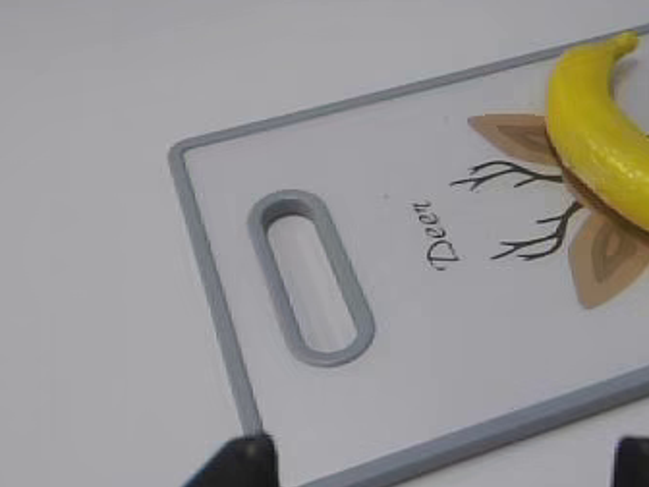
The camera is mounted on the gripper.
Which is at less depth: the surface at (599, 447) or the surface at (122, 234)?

The surface at (599, 447)

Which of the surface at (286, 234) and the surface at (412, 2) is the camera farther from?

The surface at (412, 2)

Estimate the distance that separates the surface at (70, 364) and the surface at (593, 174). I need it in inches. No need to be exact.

Approximately 10 inches

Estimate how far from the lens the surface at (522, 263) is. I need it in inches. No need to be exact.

Approximately 17 inches

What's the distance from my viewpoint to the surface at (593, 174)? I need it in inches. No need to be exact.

Approximately 18 inches

